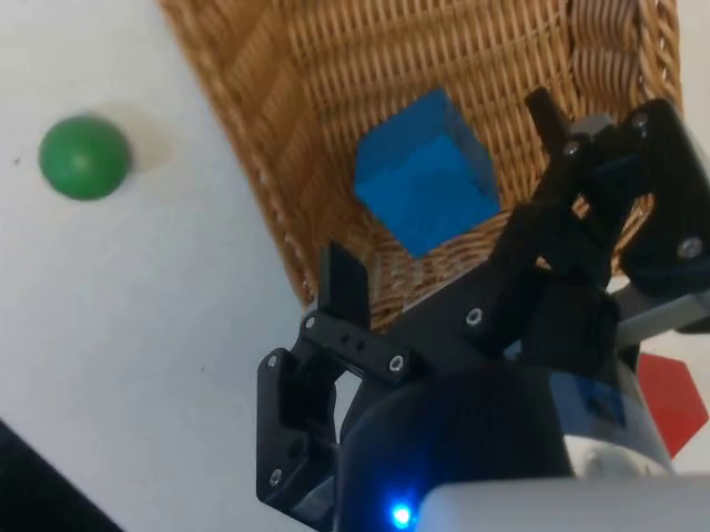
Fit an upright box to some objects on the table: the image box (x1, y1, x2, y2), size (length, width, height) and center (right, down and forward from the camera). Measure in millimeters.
- green ball: [40, 116, 131, 201], [38, 35, 40], [-138, -60, 356] mm

